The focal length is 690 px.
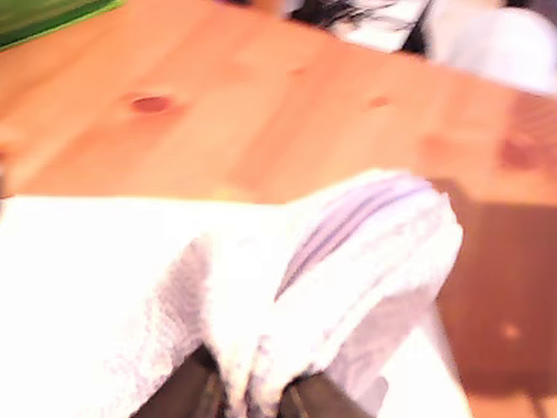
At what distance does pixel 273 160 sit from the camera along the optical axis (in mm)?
409

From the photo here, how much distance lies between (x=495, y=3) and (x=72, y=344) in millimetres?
2694

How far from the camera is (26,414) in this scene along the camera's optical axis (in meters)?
0.267

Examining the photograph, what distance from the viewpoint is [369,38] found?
1.222 m

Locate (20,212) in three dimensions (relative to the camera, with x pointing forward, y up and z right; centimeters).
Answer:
(34.8, -0.2, -13.4)

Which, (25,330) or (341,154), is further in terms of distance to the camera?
(341,154)

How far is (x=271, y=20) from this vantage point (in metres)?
0.539

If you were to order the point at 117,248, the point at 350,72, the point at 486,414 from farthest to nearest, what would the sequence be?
1. the point at 350,72
2. the point at 117,248
3. the point at 486,414

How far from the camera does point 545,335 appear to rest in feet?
1.114

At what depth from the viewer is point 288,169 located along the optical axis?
405 millimetres

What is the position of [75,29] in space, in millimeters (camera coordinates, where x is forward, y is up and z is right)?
(490, 131, -148)

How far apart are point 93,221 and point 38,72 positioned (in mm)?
149

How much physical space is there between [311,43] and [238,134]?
135 millimetres

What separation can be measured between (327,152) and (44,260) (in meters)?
0.183

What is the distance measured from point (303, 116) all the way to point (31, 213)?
7.32 inches

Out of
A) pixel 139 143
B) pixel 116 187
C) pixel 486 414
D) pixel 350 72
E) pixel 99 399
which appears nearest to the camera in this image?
pixel 99 399

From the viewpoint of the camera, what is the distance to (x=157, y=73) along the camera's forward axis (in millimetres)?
461

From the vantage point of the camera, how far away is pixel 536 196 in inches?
16.46

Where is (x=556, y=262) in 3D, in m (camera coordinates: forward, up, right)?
(0.378, -0.028, 0.146)

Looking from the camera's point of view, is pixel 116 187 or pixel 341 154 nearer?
pixel 116 187

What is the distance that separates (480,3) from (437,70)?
2.353 m

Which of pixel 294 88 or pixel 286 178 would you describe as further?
pixel 294 88

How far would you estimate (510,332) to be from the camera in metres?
0.337
